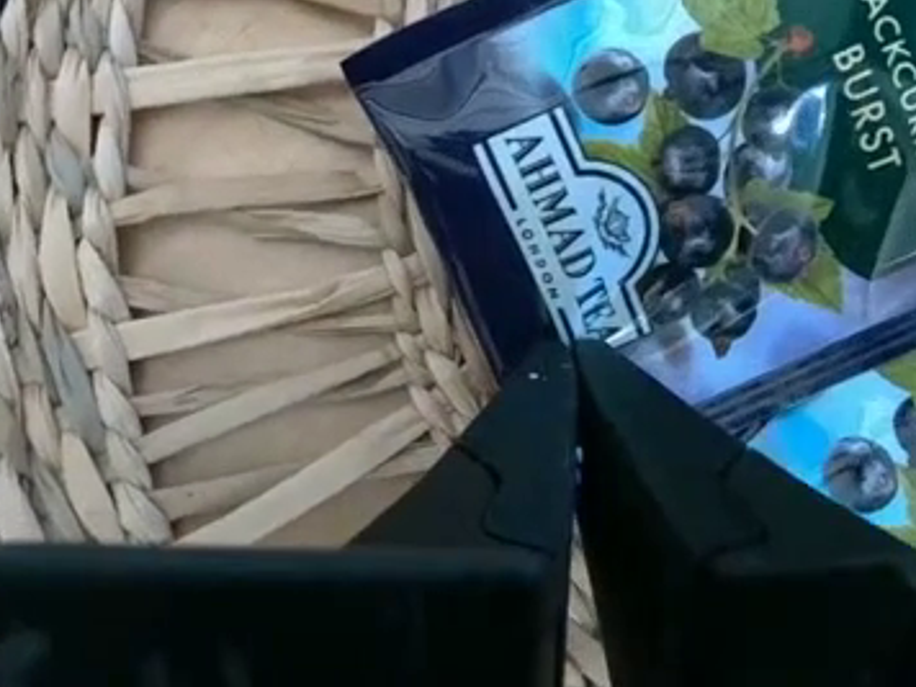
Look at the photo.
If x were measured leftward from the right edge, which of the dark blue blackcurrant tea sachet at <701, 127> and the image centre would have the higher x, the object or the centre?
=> The centre
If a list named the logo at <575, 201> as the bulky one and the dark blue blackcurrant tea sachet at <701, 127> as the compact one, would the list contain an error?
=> Yes
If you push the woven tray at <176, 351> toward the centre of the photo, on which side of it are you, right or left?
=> Left
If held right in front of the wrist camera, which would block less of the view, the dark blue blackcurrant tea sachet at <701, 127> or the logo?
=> The logo
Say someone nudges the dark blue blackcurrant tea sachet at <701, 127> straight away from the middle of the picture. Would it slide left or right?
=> Right
